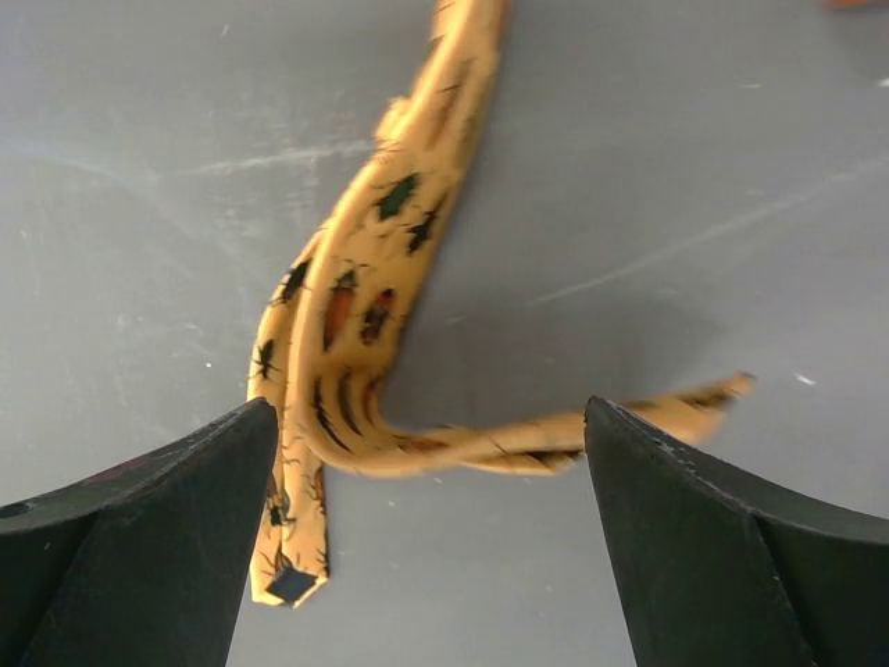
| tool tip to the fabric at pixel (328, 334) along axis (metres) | 0.027 |
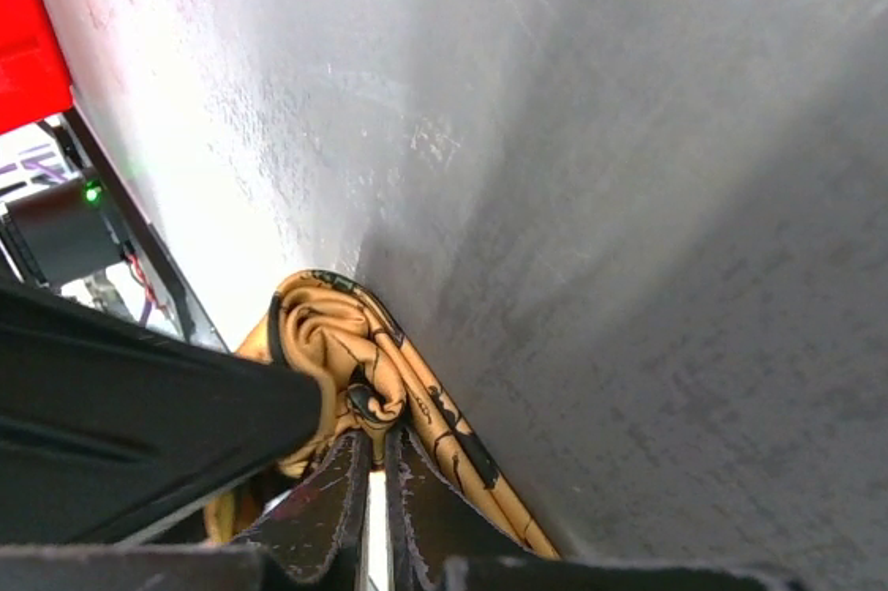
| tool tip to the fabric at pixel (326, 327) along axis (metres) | 0.007 |
